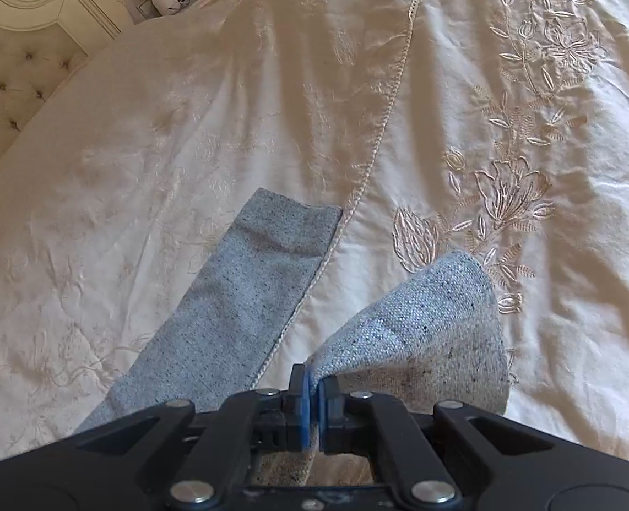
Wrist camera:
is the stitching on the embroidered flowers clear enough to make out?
yes, the stitching is clear enough to see.
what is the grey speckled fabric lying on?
it's lying on a shiny cream bedspread with embroidered flowers.
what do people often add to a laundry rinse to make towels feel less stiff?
fabric softener
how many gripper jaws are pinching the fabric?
there are two jaws pinching it.
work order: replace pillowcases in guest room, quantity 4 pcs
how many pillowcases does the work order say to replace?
it says to replace 4 pcs.
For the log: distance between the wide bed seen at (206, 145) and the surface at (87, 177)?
approx. 0.408m
